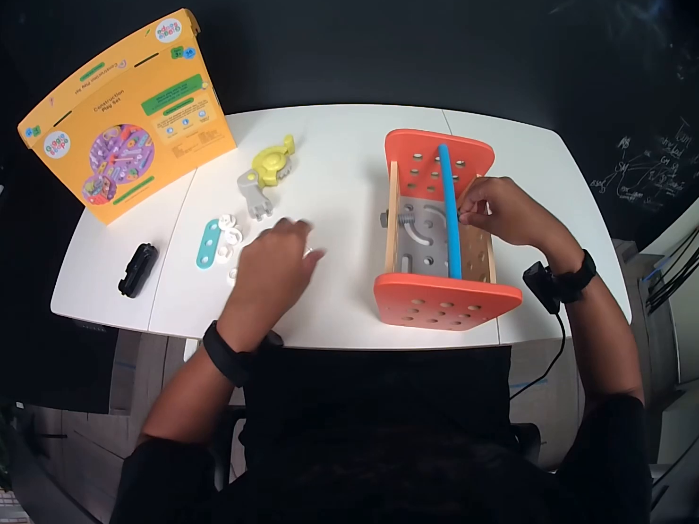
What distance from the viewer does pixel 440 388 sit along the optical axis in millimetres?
408

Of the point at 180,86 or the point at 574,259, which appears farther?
the point at 180,86

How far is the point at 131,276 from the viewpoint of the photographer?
0.447m

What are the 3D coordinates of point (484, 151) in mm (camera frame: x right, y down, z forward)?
(209, -169, 390)

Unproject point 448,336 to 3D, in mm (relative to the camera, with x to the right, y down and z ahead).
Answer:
(149, 111, 407)

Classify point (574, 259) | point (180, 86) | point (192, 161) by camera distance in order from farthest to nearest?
point (192, 161) > point (180, 86) > point (574, 259)

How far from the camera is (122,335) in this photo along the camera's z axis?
3.015 ft

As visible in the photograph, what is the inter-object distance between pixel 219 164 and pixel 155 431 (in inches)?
21.46

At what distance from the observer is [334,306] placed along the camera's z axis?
42.4cm

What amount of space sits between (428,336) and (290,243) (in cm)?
24.4

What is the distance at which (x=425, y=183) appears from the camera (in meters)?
0.472

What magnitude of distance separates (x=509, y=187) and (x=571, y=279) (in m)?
0.134

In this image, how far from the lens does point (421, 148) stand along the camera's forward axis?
1.364 ft

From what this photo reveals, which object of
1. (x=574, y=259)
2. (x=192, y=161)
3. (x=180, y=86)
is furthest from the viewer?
(x=192, y=161)

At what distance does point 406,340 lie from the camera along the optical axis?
40.4 cm

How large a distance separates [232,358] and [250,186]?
1.098 ft

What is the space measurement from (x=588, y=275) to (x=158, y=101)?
0.718 metres

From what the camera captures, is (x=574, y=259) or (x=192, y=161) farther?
(x=192, y=161)

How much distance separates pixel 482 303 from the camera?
309 mm

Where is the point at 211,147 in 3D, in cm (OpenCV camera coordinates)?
(-30.4, -26.0, 56.3)

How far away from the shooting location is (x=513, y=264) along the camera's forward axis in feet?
1.531

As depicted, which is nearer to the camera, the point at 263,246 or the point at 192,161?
the point at 263,246

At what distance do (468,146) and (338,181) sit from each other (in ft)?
0.842
